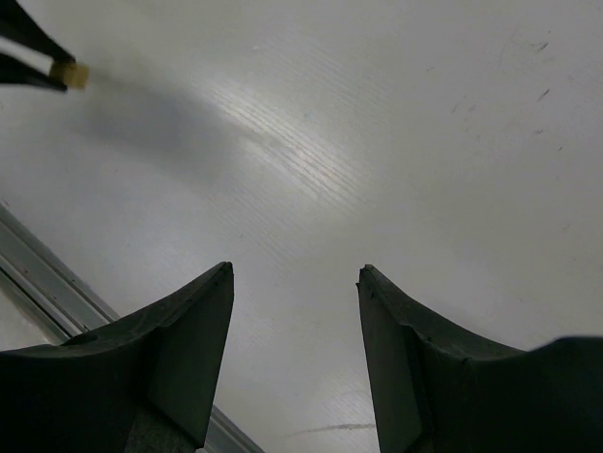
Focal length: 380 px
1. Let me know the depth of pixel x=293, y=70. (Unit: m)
Its depth is about 0.329 m.
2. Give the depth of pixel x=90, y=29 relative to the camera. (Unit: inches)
The camera is 15.0 in from pixel x=90, y=29.
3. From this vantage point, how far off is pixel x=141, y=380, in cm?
I'd say 7.2 cm.
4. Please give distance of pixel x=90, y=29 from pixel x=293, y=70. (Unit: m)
I get 0.221 m.
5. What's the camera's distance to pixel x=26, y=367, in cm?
Close to 4.5 cm.
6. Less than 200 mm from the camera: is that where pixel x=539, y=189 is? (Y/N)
N.
